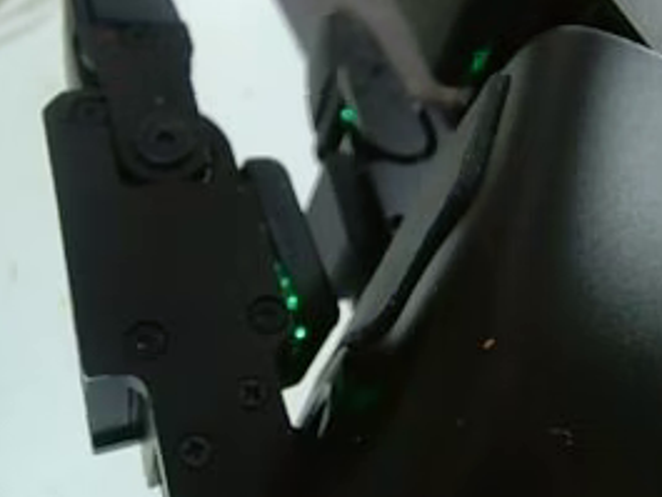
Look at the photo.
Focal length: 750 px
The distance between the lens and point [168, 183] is 8.3 centimeters.
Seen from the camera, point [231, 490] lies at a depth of 7.0 centimeters.
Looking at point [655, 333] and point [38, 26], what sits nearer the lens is point [655, 333].
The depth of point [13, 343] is 28.5 centimeters.
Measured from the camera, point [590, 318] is 6.1 centimeters away.
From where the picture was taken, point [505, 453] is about 5.8 centimeters away.
